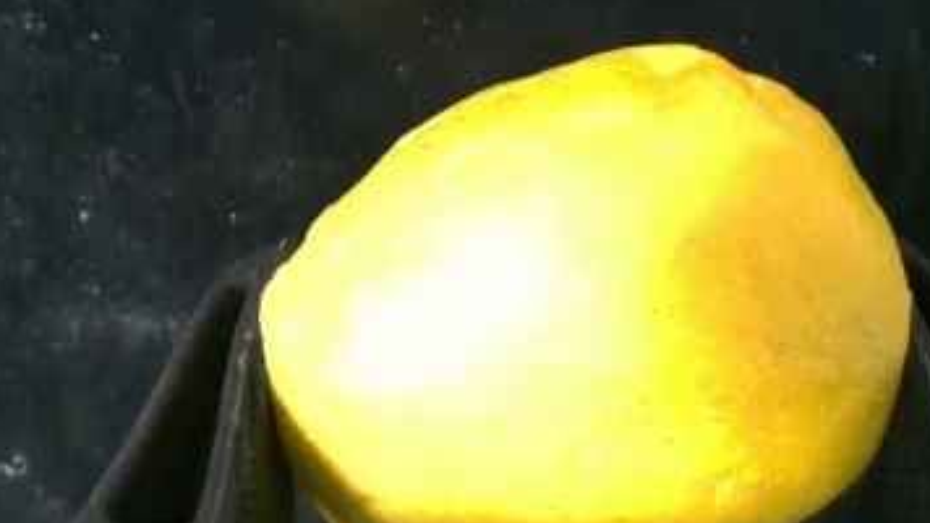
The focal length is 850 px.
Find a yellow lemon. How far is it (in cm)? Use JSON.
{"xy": [586, 315], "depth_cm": 7.8}
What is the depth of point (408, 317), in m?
0.08
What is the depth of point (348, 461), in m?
0.09
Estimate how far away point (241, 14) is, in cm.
13.0
